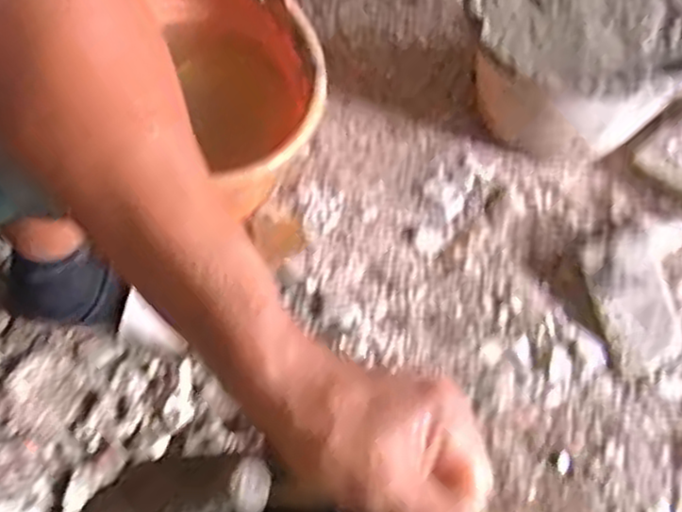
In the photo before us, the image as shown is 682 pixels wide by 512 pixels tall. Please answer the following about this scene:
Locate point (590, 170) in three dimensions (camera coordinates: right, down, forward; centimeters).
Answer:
(30.7, -10.0, 97.2)

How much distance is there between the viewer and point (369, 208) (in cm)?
94.7

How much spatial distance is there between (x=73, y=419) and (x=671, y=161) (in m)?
0.766

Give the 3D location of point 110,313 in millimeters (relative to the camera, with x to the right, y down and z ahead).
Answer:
(-275, 72, 871)

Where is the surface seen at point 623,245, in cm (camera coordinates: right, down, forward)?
(31.6, -0.6, 87.3)

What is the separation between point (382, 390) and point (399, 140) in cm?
74.0

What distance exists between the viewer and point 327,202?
3.130 feet

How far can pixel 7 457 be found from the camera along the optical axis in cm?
77.4

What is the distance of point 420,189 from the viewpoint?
956 mm

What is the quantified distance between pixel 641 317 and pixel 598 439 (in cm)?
14.8

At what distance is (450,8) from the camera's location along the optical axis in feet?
3.597

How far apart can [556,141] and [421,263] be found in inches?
8.51

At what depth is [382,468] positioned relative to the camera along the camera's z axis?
28.1 cm

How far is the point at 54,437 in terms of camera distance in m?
0.790

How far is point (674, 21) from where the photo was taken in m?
0.865

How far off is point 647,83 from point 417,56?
36.3 cm

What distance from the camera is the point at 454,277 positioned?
898 mm

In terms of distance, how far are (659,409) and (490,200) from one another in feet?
1.017
